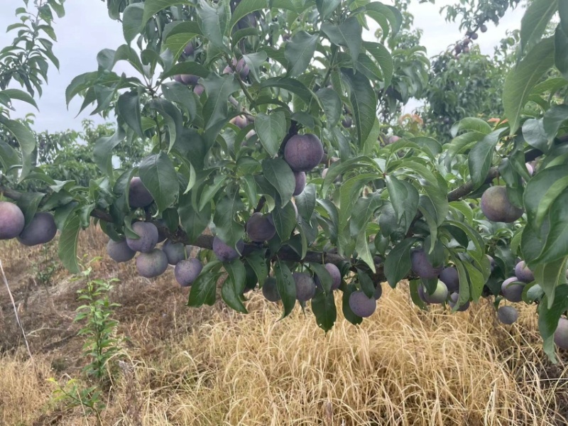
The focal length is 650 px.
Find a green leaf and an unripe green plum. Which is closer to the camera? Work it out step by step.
Green leaf: at (525, 80), depth ≈ 59.6 cm
Unripe green plum: at (499, 205), depth ≈ 72.9 cm
Depths: 59.6 < 72.9
Answer: green leaf
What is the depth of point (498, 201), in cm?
72.9
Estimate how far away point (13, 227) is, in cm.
76.6
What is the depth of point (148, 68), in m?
0.695
